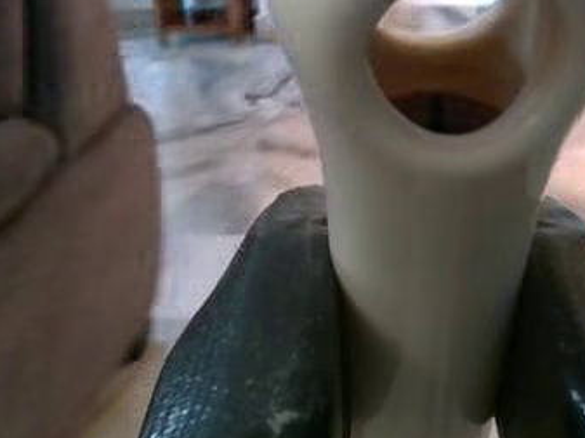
Prompt: How far does the spot at (429, 313) lie from the point of view of this shot?
Response: 2.7 inches

Prompt: Looking at this photo, what's the depth of the spot at (426, 400)?
Response: 3.1 inches

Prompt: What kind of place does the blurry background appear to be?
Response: An indoor room with a pale floor

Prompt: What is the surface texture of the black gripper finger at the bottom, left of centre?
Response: Finely bumpy or ribbed, with a slight shine

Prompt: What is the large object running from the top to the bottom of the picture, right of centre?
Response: It is a smooth, off-white, tube-like piece with a rounded hole near its top.

Prompt: i need the depth for the point at pixel (450, 98)
Response: 2.6 inches

